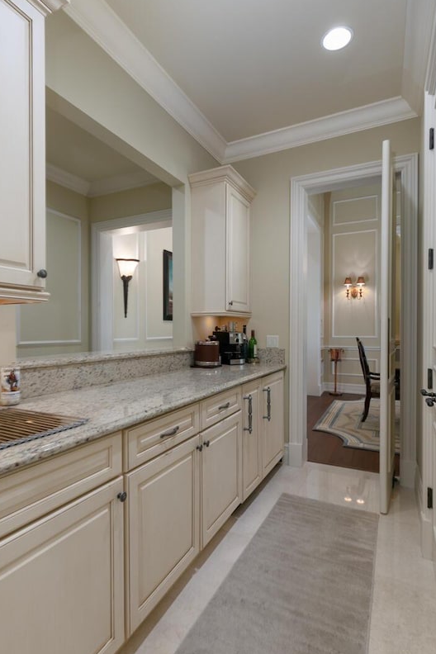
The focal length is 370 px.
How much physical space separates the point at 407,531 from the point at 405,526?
53 mm

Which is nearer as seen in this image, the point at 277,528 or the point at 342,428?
the point at 277,528

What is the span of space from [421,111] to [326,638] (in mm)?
3281

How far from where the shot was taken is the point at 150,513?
1.38 m

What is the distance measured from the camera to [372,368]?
6560 millimetres

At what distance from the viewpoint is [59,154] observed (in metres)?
3.47

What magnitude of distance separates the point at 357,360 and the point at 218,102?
17.0ft

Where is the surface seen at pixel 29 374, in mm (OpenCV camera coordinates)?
(-865, 218, 1640)

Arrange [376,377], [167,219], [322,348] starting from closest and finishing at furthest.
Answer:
[167,219] < [376,377] < [322,348]

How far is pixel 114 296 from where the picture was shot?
14.9 ft

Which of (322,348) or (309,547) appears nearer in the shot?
(309,547)

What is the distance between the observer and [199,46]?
2.27 metres

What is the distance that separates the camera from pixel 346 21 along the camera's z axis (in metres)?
2.14

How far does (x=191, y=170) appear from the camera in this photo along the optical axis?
3.05 meters

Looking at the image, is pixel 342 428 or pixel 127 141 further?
pixel 342 428

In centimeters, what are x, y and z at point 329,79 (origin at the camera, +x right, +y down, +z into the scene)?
(77, -172, 264)

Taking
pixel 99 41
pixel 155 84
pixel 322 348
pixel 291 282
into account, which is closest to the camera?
pixel 99 41

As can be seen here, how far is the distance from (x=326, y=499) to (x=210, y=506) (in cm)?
115

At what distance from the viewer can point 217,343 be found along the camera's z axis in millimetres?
2951

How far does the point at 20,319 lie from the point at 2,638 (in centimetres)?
314

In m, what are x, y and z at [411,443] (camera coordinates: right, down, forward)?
(1.48, 0.89, 2.89)

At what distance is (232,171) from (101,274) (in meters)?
2.09

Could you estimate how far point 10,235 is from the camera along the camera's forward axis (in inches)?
49.2
